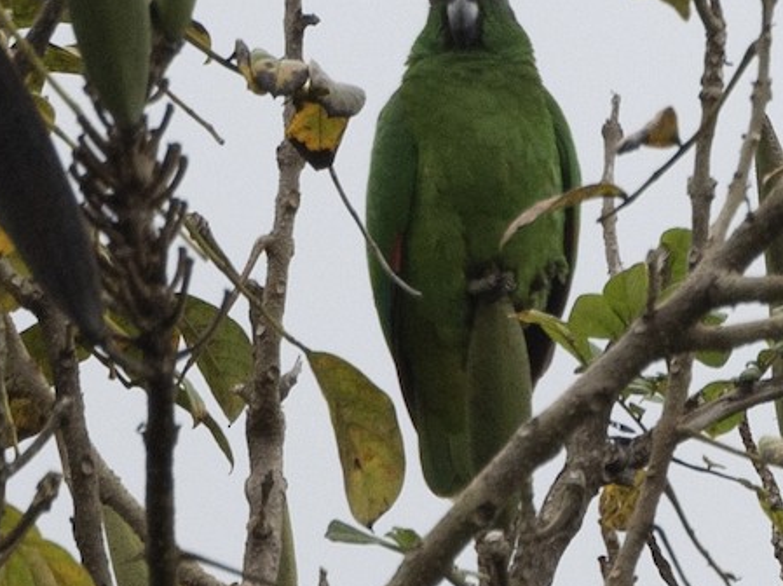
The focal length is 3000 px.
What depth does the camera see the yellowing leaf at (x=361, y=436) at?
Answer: Roughly 1.770 m from the viewpoint.
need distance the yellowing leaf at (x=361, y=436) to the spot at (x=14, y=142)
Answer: Estimated: 0.613 m.
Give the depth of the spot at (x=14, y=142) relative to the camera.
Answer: The spot at (x=14, y=142) sits about 1.185 m away.
